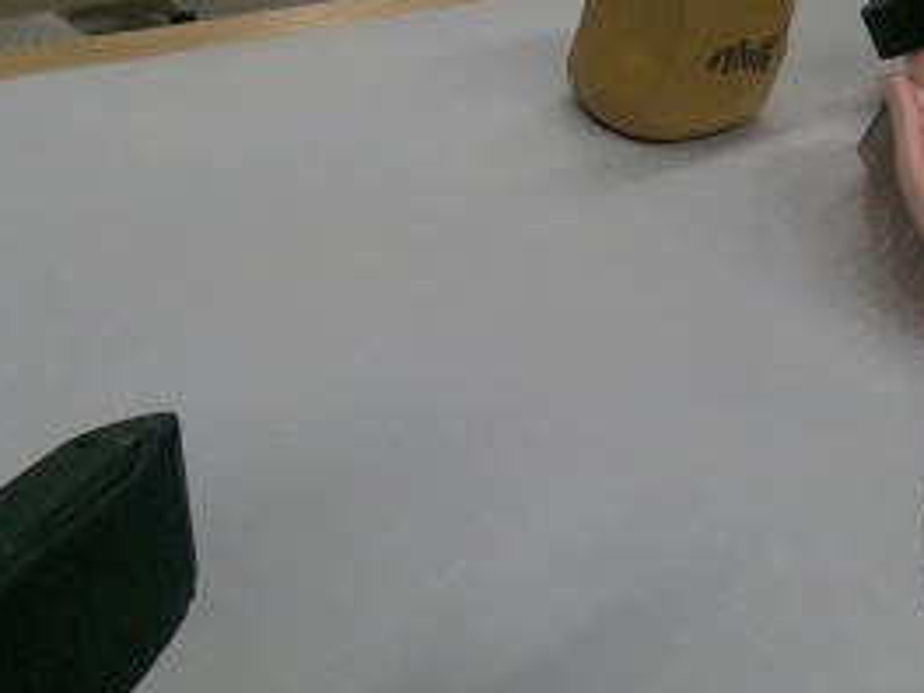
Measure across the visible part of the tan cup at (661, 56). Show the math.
Real size ≈ 8.0 cm
Endpoints: (572, 56), (782, 56)
Size in pixels = 782 - 572 = 210 px
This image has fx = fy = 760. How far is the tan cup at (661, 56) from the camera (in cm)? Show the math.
Distance from the camera = focal length × real size / size in pixels = 760 × 8.0 / 210 = 29.0 cm
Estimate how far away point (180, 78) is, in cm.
32.1
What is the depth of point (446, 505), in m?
0.17
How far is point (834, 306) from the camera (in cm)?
22.8
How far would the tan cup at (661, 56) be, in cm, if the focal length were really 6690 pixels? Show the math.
Distance from the camera = focal length × real size / size in pixels = 6690 × 8.0 / 210 = 254.9 cm
